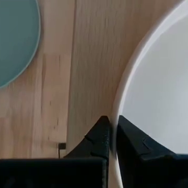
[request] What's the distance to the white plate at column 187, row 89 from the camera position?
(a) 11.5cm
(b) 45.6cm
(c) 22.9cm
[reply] (a)
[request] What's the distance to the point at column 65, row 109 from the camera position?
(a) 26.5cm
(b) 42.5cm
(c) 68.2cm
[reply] (a)
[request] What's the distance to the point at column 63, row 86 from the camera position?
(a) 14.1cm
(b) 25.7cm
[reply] (b)
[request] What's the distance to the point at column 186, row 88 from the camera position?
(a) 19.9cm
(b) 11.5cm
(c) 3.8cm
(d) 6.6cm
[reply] (b)
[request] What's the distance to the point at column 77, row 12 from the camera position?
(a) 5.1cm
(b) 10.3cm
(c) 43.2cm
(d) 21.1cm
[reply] (b)
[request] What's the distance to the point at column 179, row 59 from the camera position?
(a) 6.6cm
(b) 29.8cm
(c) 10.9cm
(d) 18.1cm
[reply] (c)
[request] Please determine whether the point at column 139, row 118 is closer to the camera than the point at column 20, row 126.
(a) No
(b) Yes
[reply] (b)
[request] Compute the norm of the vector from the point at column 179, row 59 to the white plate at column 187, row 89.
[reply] 2.1cm
